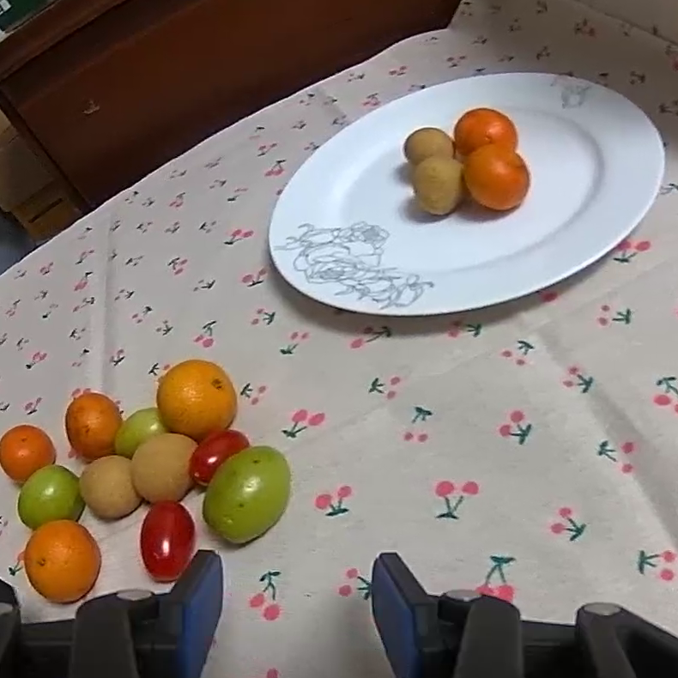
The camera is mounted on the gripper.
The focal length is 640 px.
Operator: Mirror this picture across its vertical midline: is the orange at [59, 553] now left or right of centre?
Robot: Right.
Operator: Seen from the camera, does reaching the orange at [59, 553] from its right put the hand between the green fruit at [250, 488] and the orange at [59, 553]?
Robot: Yes.
